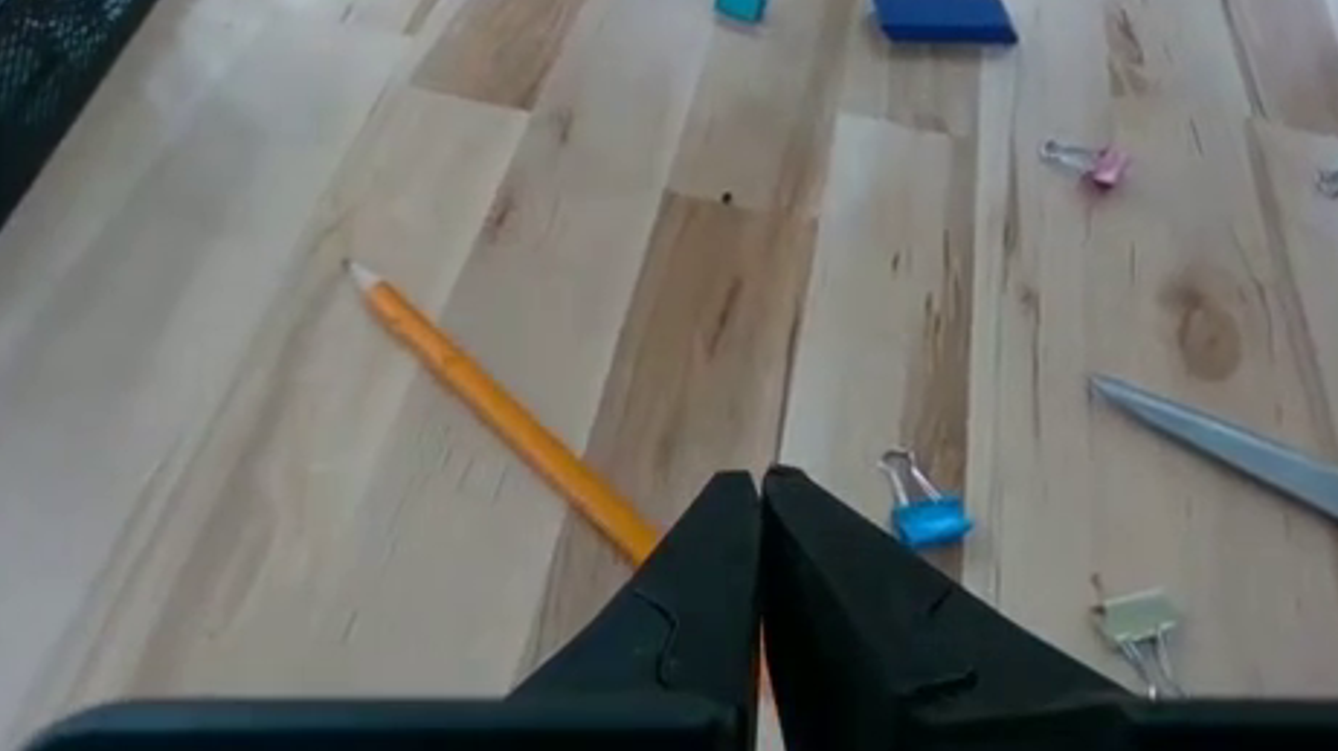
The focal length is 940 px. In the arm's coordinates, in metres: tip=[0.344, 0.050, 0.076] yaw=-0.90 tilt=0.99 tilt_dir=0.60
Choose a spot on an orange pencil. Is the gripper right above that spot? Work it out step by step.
Orange pencil: pixel (500, 416)
Going straight down, the gripper lands at: (696, 722)
Offset right in the picture ≈ -0.044 m
Offset up in the picture ≈ 0.063 m
Picture right, in the arm's axes = (cos(yaw), sin(yaw)) = (cos(-0.90), sin(-0.90)) = (0.622, -0.783)
Picture up, in the arm's axes = (-sin(yaw), cos(yaw)) = (0.783, 0.622)
Move = offset right × picture right + offset up × picture up = -0.044 × (0.622, -0.783) + 0.063 × (0.783, 0.622) = (0.022, 0.074) m
Target = tip + move = (0.344, 0.050) + (0.022, 0.074) = (0.366, 0.124) m
Length of the move = √(0.022² + 0.074²) = 0.077 m
Lined up (within 0.02 m)? 0.077 ≥ 0.02, so no
